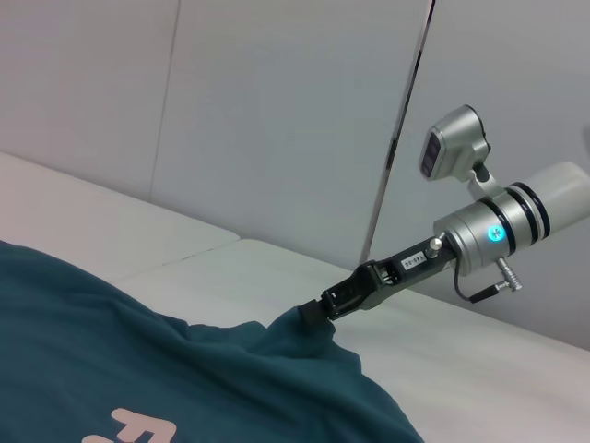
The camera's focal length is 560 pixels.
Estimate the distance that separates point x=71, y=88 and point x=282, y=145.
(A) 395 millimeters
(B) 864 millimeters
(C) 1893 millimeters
(A) 395 millimeters

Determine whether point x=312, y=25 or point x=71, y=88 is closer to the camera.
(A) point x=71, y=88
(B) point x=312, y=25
(B) point x=312, y=25

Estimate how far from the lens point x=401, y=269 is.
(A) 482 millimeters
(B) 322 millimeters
(A) 482 millimeters

